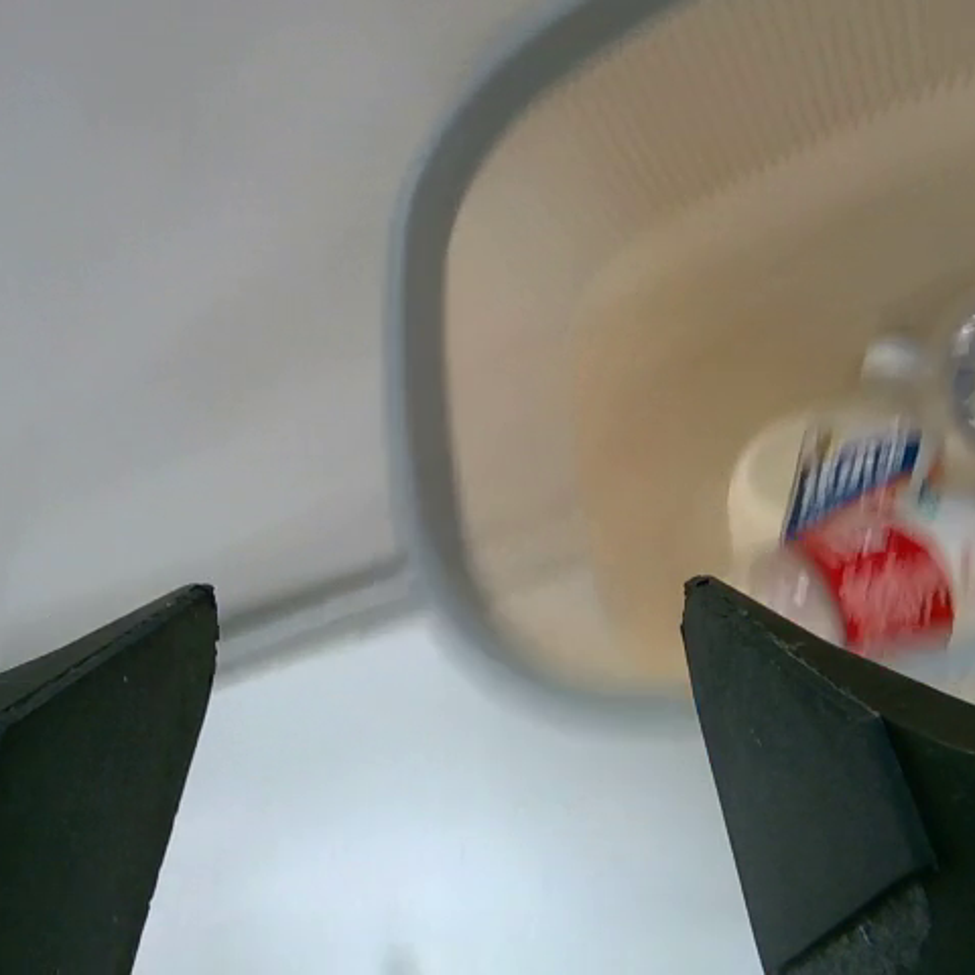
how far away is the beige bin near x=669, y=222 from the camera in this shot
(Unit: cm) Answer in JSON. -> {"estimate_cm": 33.7}
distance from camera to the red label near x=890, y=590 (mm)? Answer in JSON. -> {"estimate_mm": 309}
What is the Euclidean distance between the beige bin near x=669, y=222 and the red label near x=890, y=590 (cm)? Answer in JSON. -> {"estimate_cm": 17.3}
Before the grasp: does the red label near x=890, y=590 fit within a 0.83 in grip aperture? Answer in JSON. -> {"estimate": false}
